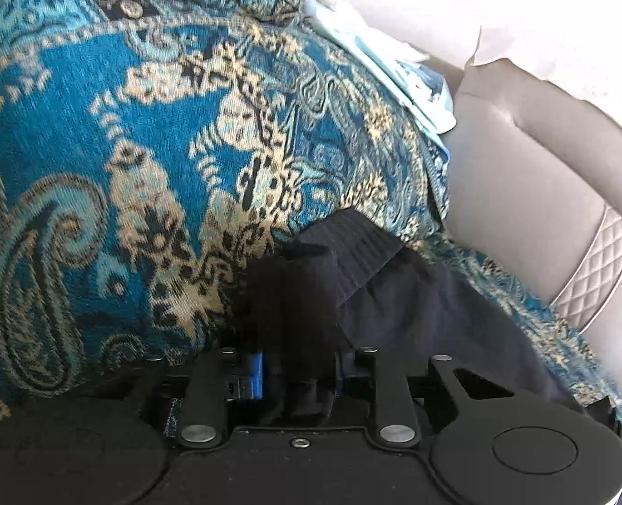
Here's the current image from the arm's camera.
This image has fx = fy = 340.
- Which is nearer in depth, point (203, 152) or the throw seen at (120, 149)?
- the throw seen at (120, 149)
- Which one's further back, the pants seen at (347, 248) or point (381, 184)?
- point (381, 184)
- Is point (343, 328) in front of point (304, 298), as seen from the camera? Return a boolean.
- false
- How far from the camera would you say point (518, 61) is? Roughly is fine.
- 45 cm
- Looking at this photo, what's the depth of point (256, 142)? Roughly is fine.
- 16 cm
